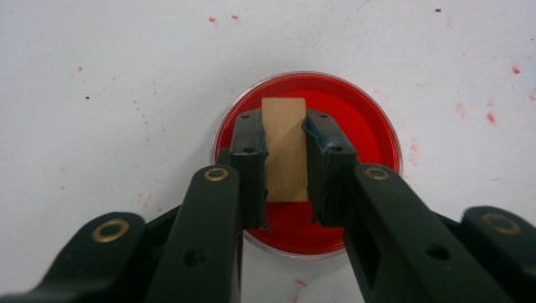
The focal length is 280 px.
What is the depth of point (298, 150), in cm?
10.3
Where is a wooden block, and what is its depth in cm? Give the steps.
Position in the image: (283, 110)
Edge pixels: (283, 98), (286, 200)
Apparent size = √((286 - 283)² + (200 - 98)²) = 102 px
Actual size ≈ 3.8 cm
Distance from the camera = focal length × actual size / apparent size = 280 × 3.8 / 102 = 10.4 cm
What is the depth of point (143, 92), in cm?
13.4
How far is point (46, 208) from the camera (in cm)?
12.2
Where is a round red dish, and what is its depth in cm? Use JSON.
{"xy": [296, 236], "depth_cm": 10.8}
